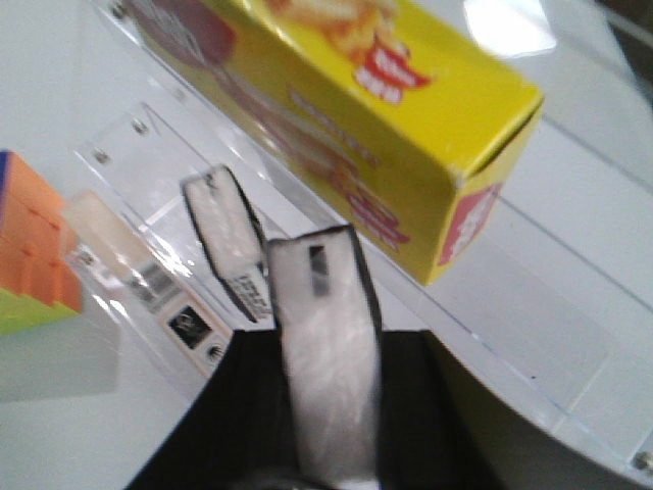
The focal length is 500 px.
the spot at x=76, y=398–the spot at x=246, y=209 distance (centimetres)	21.3
the spot at x=114, y=421–the spot at x=521, y=343 distance (centimetres)	27.9
the spot at x=597, y=78–the spot at x=322, y=335 distance (centimetres)	44.5
camera-to-spot at x=322, y=335 distance (centimetres)	9.9
estimated depth of the spot at x=114, y=421 (centimetres)	33.5
camera range to the spot at x=597, y=78 (centimetres)	44.1
